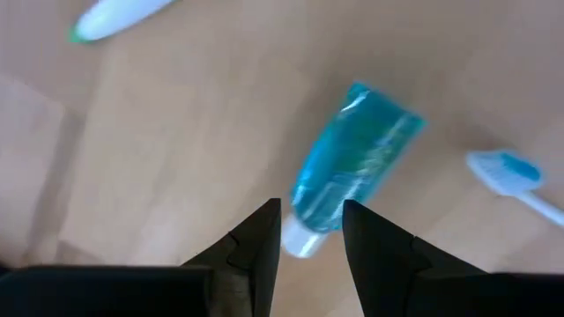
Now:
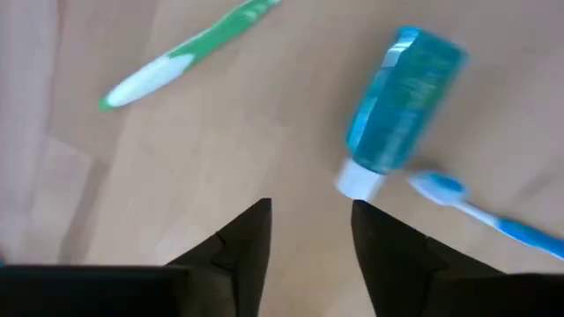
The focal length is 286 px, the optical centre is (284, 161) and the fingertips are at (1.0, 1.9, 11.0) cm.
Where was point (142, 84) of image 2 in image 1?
[122, 10]
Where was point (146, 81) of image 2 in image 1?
[128, 7]
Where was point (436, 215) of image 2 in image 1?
[490, 205]
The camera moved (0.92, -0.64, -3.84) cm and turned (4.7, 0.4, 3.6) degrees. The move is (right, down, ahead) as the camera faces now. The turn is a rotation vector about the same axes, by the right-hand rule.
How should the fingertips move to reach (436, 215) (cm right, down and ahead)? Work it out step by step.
Match in image 1: (490, 205)
Lens distortion: small
Without the rotation = (490, 205) rotated by (-4.7, -0.4, -3.6) degrees = (493, 216)
Disparity in x = 493 - 436 = 57 px
Pixels from centre = 493 - 284 = 209 px
Depth = (focal length * move right - pixels from centre * move ahead) / disparity = (286 * 0.92 - 209 * (-3.84)) / 57 = (263.12 - (-802.56)) / 57 = 1065.68 / 57 = 18.7 cm
Right of the camera = (x - centre x) * depth / focal length = (436 - 284) * 18.7 / 286 = 9.9 cm
Down from the camera = (y - centre y) * depth / focal length = (215 - 161) * 18.7 / 286 = 3.5 cm
From the fingertips = (right, down, depth) - fingertips = (9.9, 3.5, 18.7) - (1.0, 1.9, 11.0) = (8.9, 1.6, 7.7) cm
Would the fingertips close on that exact spot? no
